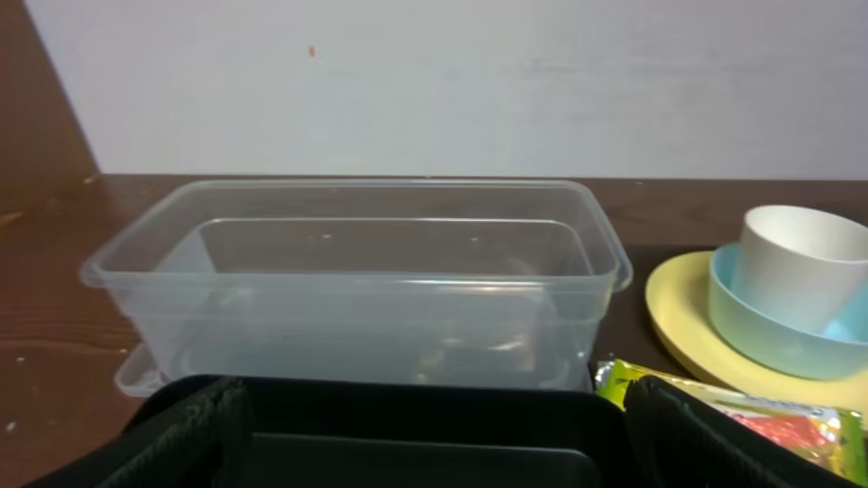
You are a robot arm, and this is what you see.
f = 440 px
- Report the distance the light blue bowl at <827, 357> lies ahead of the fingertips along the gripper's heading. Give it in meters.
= 0.146
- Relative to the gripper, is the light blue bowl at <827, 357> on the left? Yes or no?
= no
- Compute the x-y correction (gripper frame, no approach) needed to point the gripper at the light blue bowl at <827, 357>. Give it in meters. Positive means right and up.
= 0.247, -0.112
